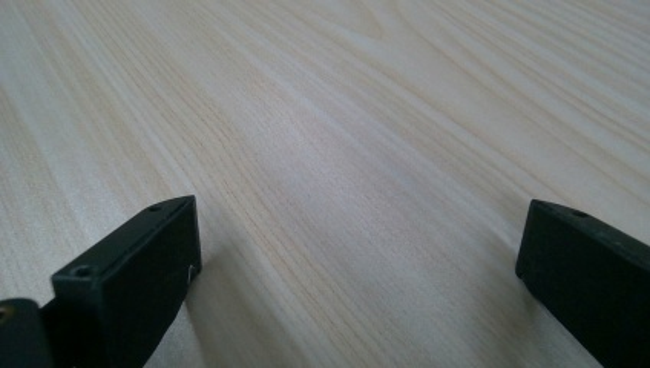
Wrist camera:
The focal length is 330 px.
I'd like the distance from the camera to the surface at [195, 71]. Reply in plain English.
The surface at [195, 71] lies at roughly 134 millimetres from the camera.
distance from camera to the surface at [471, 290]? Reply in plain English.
The z-distance from the camera to the surface at [471, 290] is 94 millimetres.
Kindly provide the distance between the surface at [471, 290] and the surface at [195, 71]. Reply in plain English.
The surface at [471, 290] and the surface at [195, 71] are 127 millimetres apart.
